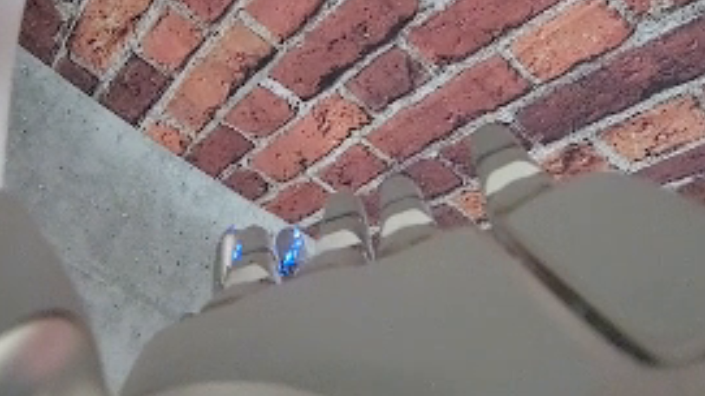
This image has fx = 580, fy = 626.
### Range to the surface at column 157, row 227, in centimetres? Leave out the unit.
81.9

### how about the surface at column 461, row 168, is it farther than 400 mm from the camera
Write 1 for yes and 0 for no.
1

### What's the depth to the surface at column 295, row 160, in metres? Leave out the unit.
0.762

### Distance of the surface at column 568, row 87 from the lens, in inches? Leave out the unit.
23.7

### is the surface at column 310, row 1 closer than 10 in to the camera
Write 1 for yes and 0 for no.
0

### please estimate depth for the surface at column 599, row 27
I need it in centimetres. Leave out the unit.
54.2

